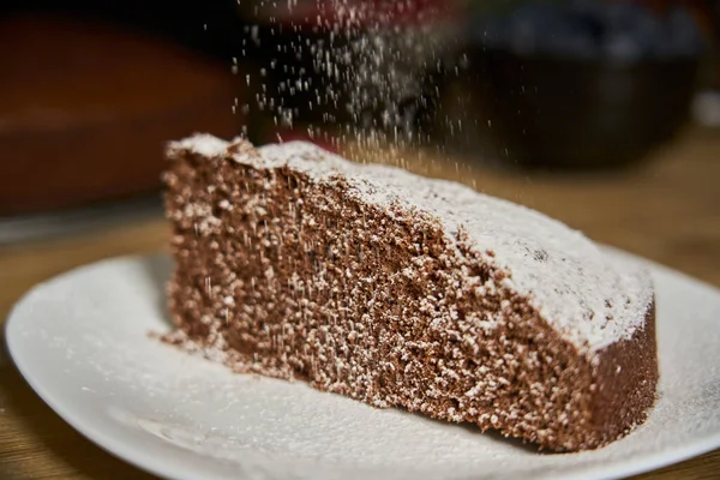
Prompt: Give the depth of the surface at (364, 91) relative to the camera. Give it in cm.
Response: 48.9

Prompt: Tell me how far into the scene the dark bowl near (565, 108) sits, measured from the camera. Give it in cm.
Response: 72.5

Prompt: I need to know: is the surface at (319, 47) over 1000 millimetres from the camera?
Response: No

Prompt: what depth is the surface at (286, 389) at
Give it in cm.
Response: 45.4

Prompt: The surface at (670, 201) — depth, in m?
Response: 0.735

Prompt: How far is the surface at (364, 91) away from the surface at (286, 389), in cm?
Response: 11.0

